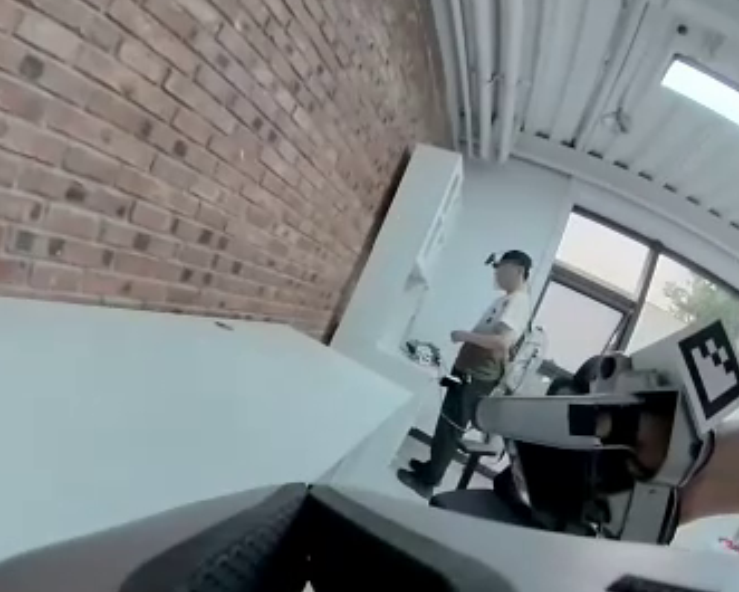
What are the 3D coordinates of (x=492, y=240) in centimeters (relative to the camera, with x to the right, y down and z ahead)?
(114.1, -52.0, 312.0)

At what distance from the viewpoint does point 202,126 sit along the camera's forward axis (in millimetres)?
717

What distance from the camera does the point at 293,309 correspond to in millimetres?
1507

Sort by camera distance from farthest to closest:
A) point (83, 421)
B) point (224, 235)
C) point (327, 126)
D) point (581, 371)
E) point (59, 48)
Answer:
point (581, 371), point (327, 126), point (224, 235), point (59, 48), point (83, 421)

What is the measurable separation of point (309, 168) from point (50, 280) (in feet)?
3.038

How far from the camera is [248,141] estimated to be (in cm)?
88.2

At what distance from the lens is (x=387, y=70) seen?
1.431m

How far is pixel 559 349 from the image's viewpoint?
3.215m

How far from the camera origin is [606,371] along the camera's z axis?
244mm

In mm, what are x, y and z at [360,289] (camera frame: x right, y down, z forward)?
(-50, -39, 1946)

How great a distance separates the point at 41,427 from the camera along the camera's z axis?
24.1cm

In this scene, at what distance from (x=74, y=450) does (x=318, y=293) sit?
4.716 ft

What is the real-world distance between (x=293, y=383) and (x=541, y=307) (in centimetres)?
310.6

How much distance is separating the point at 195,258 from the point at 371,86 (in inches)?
42.37

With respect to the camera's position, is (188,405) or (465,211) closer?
(188,405)

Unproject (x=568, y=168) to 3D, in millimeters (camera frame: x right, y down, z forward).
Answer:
(1880, -1194, 2969)

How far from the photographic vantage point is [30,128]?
37.0cm

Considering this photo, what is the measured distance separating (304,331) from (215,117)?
3.827 ft

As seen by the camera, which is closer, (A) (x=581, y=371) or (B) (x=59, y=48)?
(B) (x=59, y=48)

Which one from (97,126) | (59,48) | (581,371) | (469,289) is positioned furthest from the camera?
(469,289)

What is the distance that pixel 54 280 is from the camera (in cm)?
50.4

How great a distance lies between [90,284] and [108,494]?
560 mm

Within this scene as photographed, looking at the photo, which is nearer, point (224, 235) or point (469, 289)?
point (224, 235)
